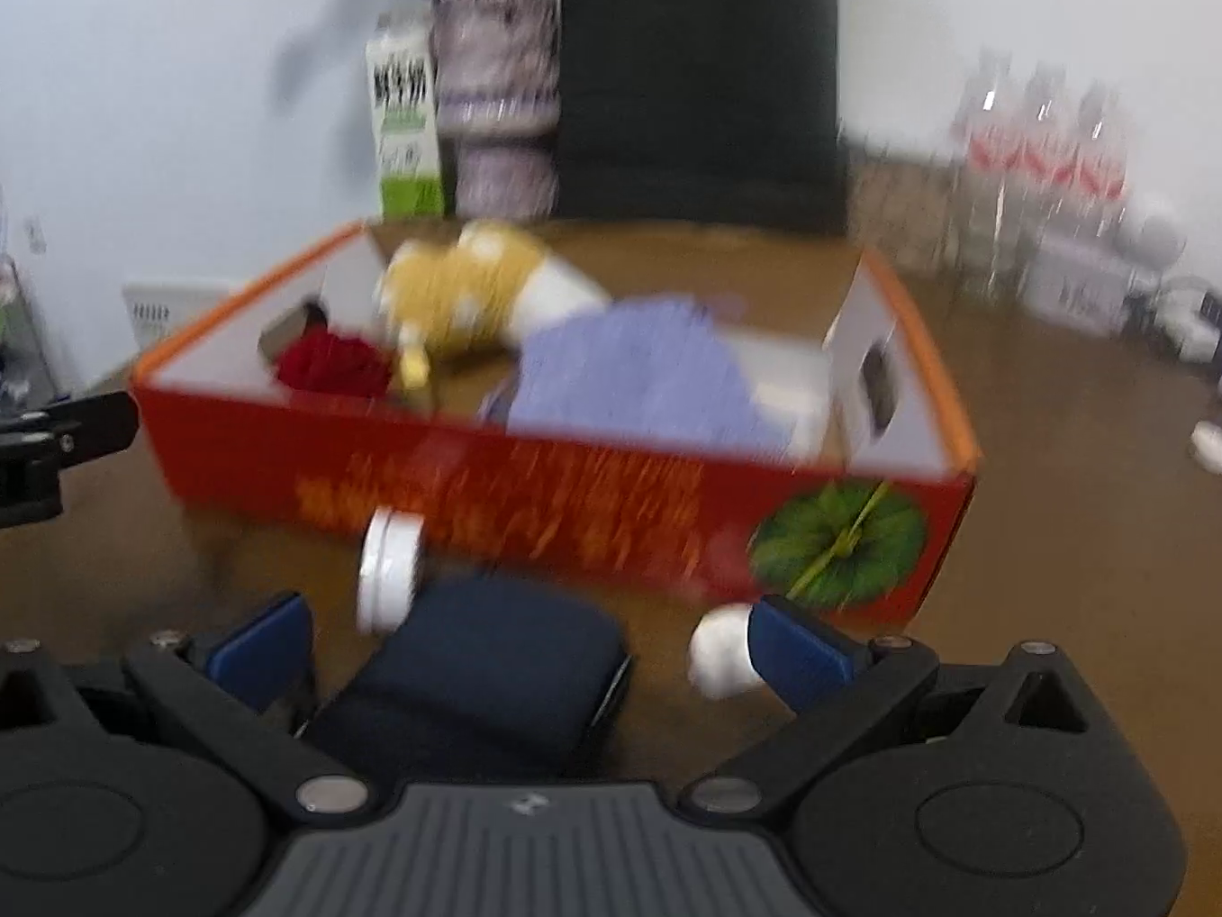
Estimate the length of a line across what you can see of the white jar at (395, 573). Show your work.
Real size ≈ 2.0 cm
Edge pixels: (359, 569), (420, 576)
Size in pixels = √((420 − 359)² + (576 − 569)²) = 61 px
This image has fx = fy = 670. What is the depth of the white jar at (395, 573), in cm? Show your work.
Distance = focal length × real size / size in pixels = 670 × 2.0 / 61 = 22.0 cm
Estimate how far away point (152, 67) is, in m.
0.861
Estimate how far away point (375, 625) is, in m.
0.210
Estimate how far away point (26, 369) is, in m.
1.506
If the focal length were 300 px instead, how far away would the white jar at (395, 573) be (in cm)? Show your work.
Distance = focal length × real size / size in pixels = 300 × 2.0 / 61 = 9.8 cm
